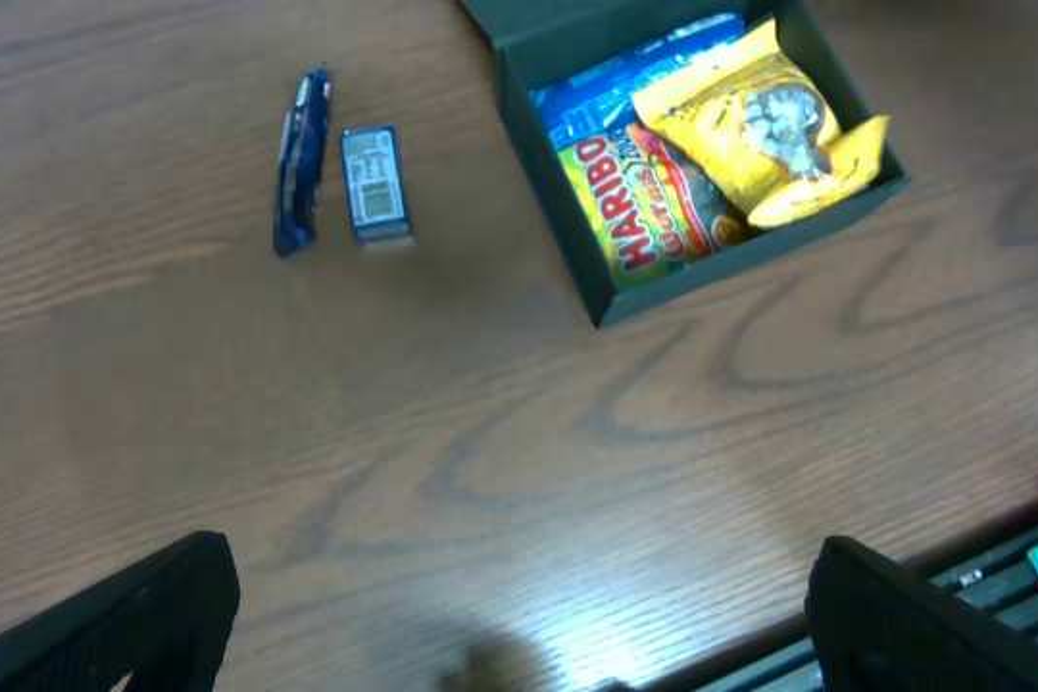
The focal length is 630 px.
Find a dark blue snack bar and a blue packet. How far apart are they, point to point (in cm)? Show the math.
Dark blue snack bar: pixel (304, 135), depth ≈ 43.9 cm
Blue packet: pixel (581, 104), depth ≈ 42.8 cm
Difference in the image plane ≈ 19.5 cm
Depth difference = 43.9 - 42.8 = 1.1 cm
Total distance = √(difference in the image plane² + depth difference²) = √(19.5² + 1.1²) = 19.5 cm
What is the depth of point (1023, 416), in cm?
42.2
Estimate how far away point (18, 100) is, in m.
0.48
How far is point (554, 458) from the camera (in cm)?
41.7
